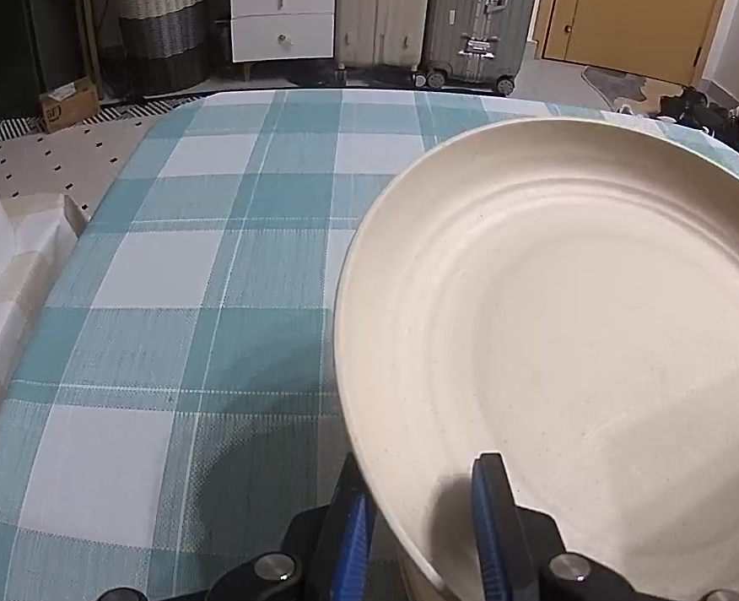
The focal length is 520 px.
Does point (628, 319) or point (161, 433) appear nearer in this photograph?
point (628, 319)

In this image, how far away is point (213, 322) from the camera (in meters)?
0.296

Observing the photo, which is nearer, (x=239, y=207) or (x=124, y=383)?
(x=124, y=383)

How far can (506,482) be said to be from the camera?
9.8 cm

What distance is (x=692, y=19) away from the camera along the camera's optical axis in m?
1.887

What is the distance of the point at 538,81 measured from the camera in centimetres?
198.6

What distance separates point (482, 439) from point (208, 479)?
0.146 metres

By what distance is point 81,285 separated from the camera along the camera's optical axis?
31.6 cm

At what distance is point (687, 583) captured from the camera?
0.355 feet

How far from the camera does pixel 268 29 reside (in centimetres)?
154.8

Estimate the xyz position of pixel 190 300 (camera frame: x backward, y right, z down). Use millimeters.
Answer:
(-310, -113, -1)

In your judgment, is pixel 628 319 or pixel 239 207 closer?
pixel 628 319

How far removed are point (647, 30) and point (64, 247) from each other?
254.8 cm

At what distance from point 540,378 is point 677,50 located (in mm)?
2719

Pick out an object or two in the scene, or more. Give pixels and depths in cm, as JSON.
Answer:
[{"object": "large cream plate", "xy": [608, 343], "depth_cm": 15.4}, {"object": "checked tablecloth", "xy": [187, 276], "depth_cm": 32.5}]

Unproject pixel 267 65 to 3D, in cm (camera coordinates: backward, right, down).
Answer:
(-183.4, -41.9, -91.7)

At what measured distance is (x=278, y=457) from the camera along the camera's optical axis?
0.766ft

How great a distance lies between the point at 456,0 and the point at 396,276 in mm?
1724
